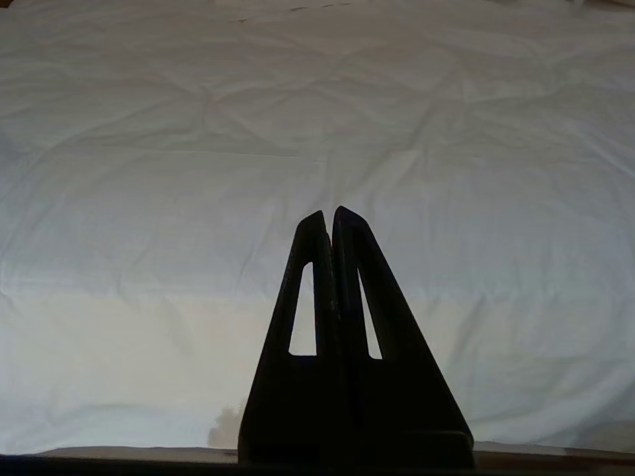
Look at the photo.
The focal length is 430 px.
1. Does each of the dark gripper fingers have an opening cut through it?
Yes, each finger has an elongated opening through it.
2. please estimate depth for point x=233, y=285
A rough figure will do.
13 in
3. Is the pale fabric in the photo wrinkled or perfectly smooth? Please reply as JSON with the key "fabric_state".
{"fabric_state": "wrinkled"}
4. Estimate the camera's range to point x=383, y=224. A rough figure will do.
14 in
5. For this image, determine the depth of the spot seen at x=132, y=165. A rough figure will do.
16 in
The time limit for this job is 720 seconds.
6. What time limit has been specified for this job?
720 seconds
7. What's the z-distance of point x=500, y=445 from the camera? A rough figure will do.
18 in
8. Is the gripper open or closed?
The gripper is closed, or very nearly so.
